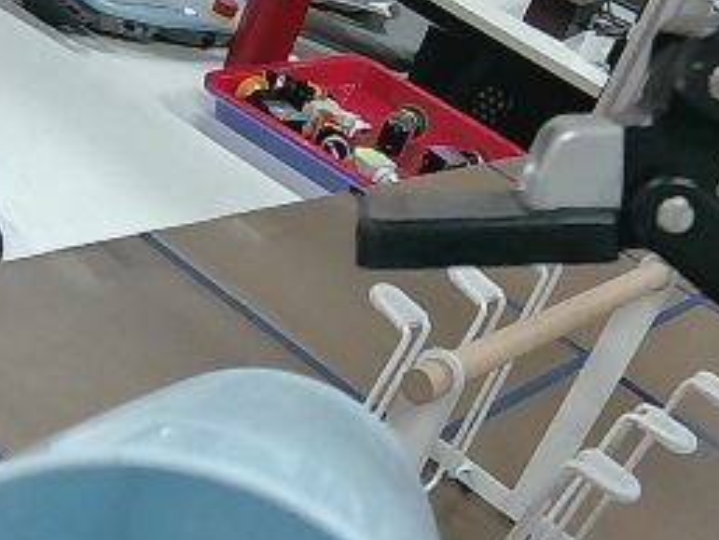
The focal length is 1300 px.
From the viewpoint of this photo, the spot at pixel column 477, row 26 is 2.09 m away.
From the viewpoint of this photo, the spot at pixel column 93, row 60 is 1.28 m away.
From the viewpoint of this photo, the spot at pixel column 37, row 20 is 1.31 m away.
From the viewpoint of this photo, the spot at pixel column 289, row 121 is 1.26 m away.
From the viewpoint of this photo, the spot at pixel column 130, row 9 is 1.35 m away.
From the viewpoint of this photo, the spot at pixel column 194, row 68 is 1.37 m away.
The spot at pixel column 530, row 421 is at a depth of 0.83 m.
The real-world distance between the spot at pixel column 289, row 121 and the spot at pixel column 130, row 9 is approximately 0.23 m.
